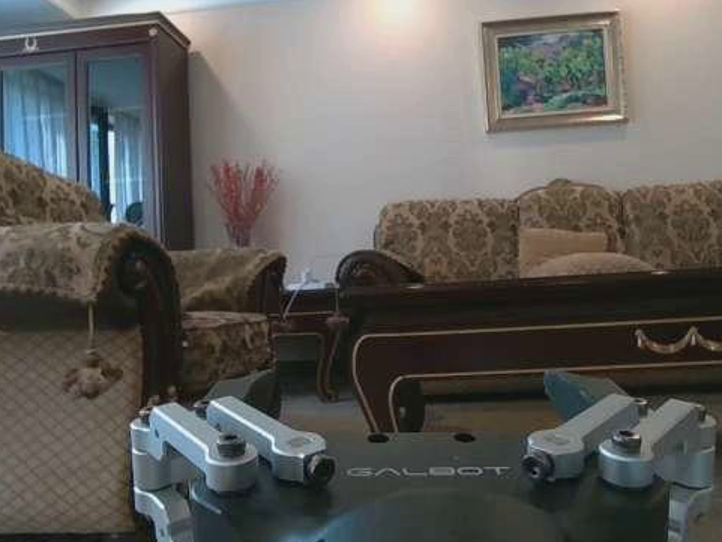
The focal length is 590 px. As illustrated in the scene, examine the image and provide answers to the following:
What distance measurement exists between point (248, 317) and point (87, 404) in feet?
1.885

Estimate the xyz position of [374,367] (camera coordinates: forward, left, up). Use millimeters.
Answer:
(1321, -31, -212)

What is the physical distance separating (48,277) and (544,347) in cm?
99.4

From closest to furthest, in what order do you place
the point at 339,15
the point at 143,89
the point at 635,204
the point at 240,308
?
the point at 240,308, the point at 635,204, the point at 143,89, the point at 339,15

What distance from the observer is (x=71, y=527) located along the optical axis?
1222 mm

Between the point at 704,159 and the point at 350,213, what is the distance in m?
2.048

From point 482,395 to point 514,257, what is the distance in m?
0.859

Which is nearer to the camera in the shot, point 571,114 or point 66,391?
point 66,391

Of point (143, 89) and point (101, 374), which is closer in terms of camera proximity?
point (101, 374)

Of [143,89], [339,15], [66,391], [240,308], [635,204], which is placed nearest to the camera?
[66,391]

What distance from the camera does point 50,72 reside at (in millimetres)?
3390

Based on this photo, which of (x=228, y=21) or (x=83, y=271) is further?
(x=228, y=21)

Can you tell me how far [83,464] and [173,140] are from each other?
2559 millimetres

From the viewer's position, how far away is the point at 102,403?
125.0 cm

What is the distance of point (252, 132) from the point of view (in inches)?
142.89

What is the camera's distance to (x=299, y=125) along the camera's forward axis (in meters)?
3.593

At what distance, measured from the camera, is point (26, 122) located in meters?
3.428

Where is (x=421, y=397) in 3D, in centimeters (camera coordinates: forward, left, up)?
(205.8, -20.9, -43.4)

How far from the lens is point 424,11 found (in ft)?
11.515

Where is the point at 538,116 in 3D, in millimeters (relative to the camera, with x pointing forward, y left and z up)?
(3398, -1038, 905)

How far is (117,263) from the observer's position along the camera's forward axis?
1149 millimetres

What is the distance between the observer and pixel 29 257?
1.108m

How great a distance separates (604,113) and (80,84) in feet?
9.814
